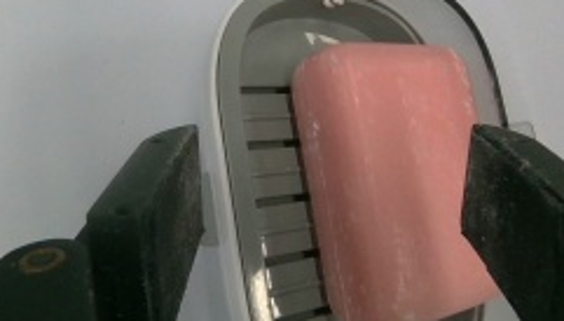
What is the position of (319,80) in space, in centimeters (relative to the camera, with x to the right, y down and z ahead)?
(1.1, -2.3, 14.6)

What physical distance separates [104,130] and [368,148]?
105 mm

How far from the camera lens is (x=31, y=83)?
19.6 centimetres

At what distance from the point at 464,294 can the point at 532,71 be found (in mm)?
108

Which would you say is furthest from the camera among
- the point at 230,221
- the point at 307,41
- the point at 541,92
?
the point at 541,92

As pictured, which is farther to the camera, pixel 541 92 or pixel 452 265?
pixel 541 92

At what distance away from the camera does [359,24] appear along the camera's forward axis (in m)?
0.17

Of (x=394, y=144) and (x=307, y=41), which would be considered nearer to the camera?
(x=394, y=144)

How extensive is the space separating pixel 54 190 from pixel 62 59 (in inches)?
2.00

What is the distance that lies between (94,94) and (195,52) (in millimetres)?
42

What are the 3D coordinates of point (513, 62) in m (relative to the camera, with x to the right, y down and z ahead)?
(0.092, -0.039, 0.197)

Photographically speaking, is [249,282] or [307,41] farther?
[307,41]

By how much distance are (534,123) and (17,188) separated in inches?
7.78

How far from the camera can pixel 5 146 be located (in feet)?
0.63

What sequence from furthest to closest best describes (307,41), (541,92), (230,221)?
(541,92)
(307,41)
(230,221)

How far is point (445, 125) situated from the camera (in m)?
0.15

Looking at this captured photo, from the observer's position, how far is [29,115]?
0.639 feet

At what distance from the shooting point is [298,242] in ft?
0.48

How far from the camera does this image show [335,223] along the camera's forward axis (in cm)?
14.4

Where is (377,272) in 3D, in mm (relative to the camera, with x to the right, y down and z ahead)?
(26, 30, 138)

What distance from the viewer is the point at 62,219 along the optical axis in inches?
7.45

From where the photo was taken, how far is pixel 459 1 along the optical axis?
0.659 feet

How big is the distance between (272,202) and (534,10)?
13.9 cm
